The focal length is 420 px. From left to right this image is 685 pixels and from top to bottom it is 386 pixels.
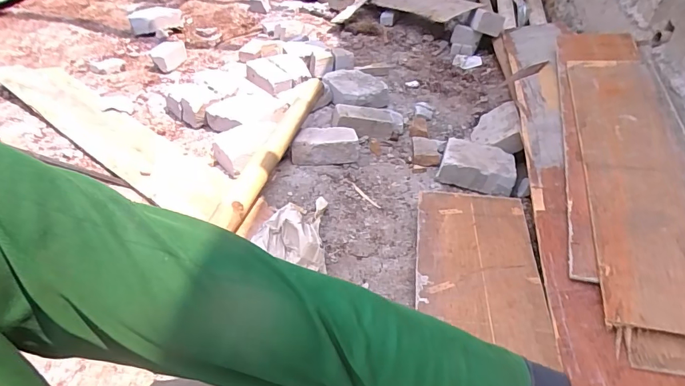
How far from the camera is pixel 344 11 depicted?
93.65 inches

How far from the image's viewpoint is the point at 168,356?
0.842 feet

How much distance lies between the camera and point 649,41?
1.414m

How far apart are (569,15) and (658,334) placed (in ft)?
6.609

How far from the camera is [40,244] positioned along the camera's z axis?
21.3 centimetres

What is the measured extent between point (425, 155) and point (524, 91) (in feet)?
1.336

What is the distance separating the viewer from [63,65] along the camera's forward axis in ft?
5.410

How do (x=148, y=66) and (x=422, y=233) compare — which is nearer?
(x=422, y=233)

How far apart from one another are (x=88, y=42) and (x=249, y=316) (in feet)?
6.662

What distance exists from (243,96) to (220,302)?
128.5 cm

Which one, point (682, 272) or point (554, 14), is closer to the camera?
point (682, 272)

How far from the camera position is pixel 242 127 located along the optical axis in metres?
1.294

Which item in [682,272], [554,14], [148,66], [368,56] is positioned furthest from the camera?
[554,14]

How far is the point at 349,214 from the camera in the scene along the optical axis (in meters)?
1.125

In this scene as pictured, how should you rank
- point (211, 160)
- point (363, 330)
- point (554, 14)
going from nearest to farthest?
1. point (363, 330)
2. point (211, 160)
3. point (554, 14)

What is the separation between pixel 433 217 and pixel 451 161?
0.920 ft

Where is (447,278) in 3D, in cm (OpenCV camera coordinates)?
(21.9, 17.8, 88.9)

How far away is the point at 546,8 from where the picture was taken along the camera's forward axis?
242.6 cm

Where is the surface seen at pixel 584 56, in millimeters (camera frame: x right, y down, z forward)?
(848, -477, 1492)

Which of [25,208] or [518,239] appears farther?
[518,239]

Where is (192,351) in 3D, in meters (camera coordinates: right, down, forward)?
(-0.091, 0.097, 0.260)

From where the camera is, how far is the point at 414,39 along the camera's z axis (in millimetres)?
2188

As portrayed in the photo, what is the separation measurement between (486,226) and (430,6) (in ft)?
5.585
